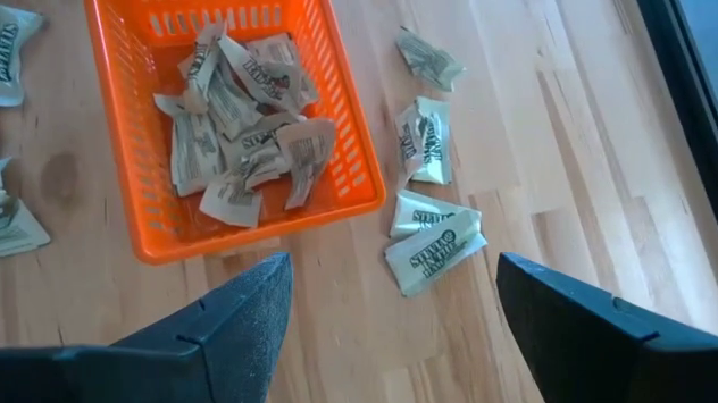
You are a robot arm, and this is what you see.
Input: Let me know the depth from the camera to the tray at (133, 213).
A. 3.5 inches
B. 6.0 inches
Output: B. 6.0 inches
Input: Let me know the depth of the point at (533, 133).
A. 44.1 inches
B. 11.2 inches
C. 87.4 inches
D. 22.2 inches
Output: B. 11.2 inches
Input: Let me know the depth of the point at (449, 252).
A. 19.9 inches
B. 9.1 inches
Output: B. 9.1 inches
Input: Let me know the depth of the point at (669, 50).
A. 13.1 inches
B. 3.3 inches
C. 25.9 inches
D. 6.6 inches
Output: A. 13.1 inches
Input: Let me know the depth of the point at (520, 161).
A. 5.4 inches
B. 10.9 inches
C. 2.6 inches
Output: B. 10.9 inches
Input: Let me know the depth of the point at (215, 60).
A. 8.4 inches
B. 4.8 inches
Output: A. 8.4 inches
